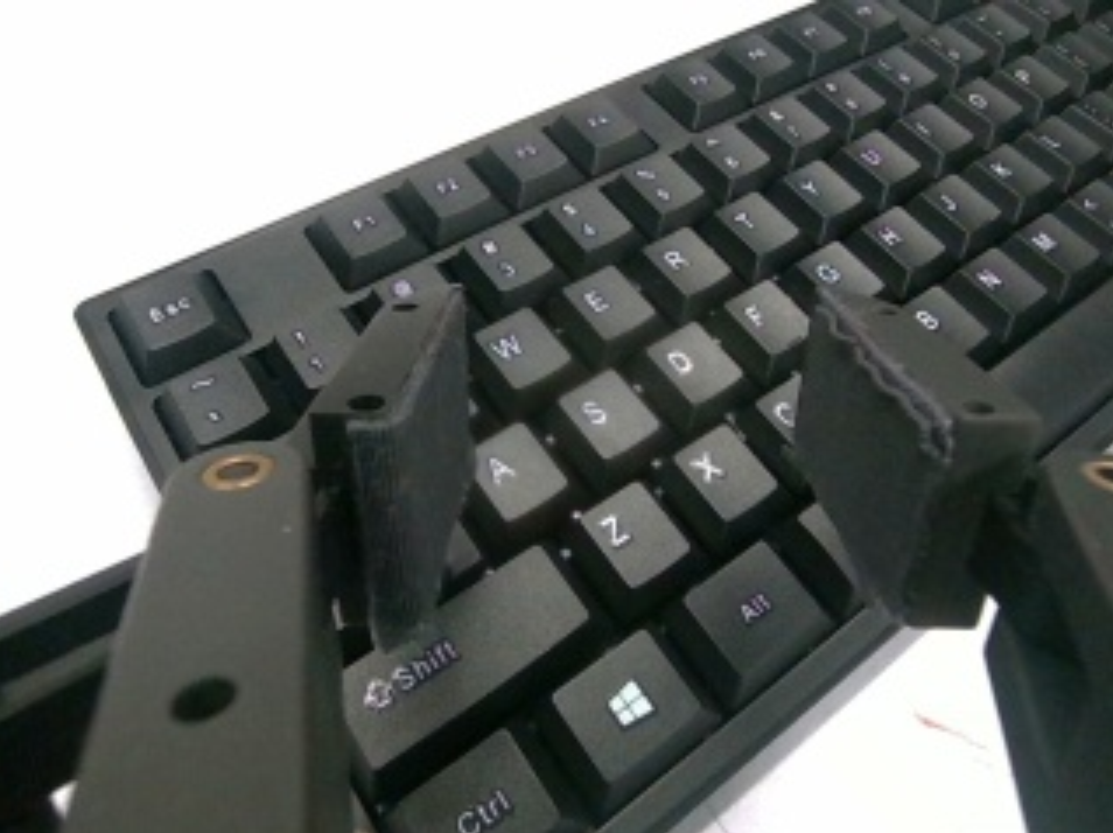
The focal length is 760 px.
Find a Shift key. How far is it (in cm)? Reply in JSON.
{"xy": [432, 691], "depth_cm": 10.4}
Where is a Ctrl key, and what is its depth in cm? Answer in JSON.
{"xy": [484, 799], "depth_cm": 9.8}
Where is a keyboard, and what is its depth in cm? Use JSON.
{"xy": [1030, 166], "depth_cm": 16.9}
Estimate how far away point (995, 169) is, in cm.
16.7
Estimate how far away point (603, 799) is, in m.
0.101
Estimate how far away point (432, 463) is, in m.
0.086
